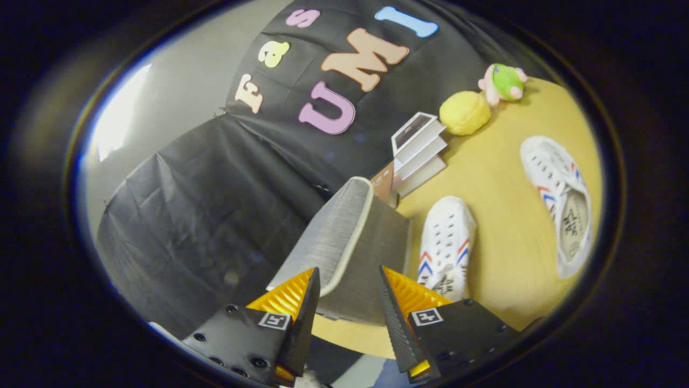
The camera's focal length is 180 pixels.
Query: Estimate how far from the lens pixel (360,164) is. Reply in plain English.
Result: Estimated at 1.109 m.
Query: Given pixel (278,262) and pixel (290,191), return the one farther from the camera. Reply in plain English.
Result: Pixel (290,191) is more distant.
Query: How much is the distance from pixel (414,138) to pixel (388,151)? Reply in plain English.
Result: Straight line: 0.594 m.
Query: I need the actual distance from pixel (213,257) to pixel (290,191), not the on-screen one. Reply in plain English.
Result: 0.668 m
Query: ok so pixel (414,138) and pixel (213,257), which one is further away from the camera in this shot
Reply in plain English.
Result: Pixel (213,257).
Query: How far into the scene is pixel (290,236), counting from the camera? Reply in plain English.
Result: 0.935 m, roughly.
